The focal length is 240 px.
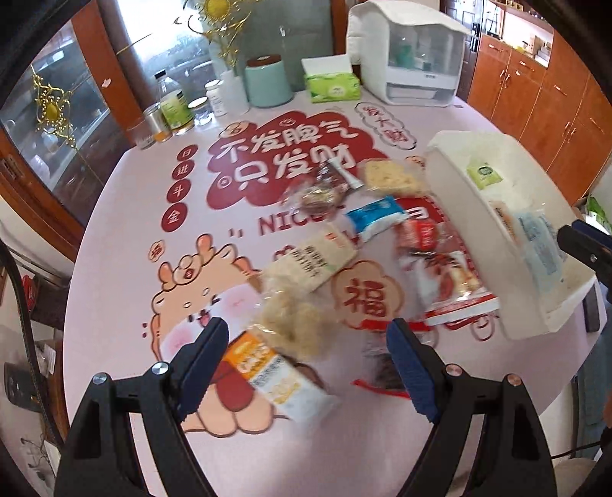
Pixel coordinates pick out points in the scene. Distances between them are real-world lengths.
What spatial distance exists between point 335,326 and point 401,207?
19.5cm

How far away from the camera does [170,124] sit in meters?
0.48

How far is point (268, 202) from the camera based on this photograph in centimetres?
34.3

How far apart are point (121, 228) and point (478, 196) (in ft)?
1.93

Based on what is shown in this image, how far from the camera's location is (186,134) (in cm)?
50.3

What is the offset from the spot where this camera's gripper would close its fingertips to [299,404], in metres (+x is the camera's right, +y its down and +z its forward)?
(-0.005, 0.105, 0.065)

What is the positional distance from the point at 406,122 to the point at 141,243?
0.60 m

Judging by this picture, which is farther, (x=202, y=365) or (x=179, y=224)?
(x=179, y=224)

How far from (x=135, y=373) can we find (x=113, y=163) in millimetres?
1389

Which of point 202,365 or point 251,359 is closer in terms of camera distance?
point 202,365

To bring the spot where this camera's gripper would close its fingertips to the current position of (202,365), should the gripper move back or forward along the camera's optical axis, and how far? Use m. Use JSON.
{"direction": "back", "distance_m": 0.050}

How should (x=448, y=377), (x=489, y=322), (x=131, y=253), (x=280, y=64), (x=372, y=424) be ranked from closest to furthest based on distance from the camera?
(x=448, y=377), (x=372, y=424), (x=489, y=322), (x=131, y=253), (x=280, y=64)

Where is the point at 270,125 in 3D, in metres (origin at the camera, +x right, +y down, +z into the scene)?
(-0.076, -0.297, 0.459)

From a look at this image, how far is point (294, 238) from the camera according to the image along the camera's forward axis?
0.31m

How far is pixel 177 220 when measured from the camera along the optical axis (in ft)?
1.15

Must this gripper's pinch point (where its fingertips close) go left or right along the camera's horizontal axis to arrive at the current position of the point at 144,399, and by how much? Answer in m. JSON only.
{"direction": "left", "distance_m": 0.051}

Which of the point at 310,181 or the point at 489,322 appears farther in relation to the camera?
the point at 310,181

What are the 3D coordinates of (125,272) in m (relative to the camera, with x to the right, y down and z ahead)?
(-0.302, 0.022, 0.312)

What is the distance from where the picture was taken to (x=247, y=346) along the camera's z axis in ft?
0.74

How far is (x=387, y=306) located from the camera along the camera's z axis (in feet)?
0.83

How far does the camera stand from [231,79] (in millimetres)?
425

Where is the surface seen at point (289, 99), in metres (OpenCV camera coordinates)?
(-0.039, -0.416, 0.510)

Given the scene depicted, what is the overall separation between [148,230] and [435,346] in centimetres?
46.5

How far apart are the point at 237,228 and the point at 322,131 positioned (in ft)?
0.89

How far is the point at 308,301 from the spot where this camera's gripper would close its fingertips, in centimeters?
12.1

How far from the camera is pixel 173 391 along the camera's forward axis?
0.202 feet

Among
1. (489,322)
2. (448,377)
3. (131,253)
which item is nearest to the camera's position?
(448,377)
